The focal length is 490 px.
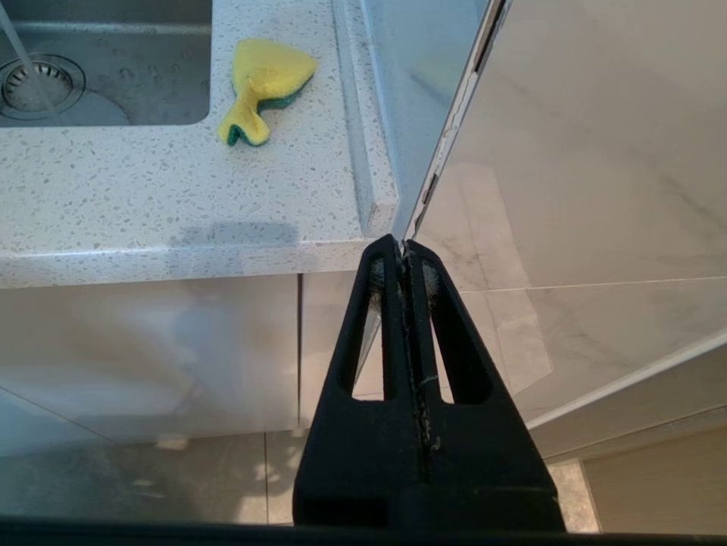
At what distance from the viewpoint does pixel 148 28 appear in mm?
712

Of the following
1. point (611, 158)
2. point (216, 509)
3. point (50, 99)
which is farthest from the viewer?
point (216, 509)

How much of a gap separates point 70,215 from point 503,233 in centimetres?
25.5

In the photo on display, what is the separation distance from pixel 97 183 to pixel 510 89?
0.253 metres

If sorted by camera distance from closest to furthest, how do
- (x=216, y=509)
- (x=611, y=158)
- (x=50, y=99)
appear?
(x=611, y=158) < (x=50, y=99) < (x=216, y=509)

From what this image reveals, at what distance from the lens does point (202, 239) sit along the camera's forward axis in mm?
292

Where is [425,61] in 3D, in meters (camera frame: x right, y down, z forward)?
(0.027, -0.092, 0.213)

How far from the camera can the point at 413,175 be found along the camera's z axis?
0.796ft

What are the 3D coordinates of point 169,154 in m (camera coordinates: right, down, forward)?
(-0.128, -0.078, 0.318)

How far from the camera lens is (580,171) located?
0.223m

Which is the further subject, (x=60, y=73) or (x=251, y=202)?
(x=60, y=73)

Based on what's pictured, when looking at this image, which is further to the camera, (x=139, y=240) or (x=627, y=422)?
(x=627, y=422)

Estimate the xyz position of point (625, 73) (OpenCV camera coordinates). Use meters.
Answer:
(0.093, -0.070, 0.172)

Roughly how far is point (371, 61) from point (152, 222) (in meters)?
0.174

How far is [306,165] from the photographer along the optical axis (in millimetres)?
326

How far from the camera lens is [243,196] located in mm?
309

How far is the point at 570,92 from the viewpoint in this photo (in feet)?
0.586

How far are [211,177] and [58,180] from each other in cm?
9.3

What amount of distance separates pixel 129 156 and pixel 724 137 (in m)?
0.324

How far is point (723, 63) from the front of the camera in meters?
0.170

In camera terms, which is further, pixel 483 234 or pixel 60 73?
pixel 60 73

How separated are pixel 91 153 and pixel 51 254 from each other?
0.247 feet

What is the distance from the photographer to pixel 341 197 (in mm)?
318
